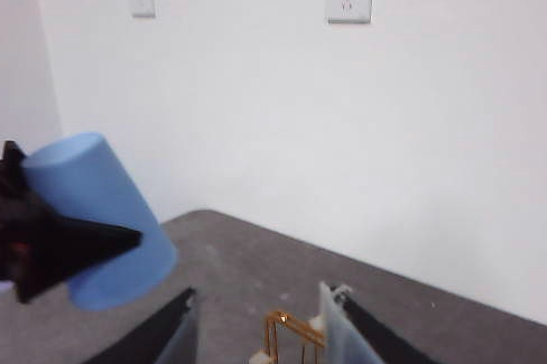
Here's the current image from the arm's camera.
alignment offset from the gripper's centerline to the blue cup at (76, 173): left: 13.4 centimeters and down: 3.7 centimeters
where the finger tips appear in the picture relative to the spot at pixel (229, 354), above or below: above
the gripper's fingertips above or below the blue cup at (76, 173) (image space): below
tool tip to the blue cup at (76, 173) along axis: 22.3 centimeters
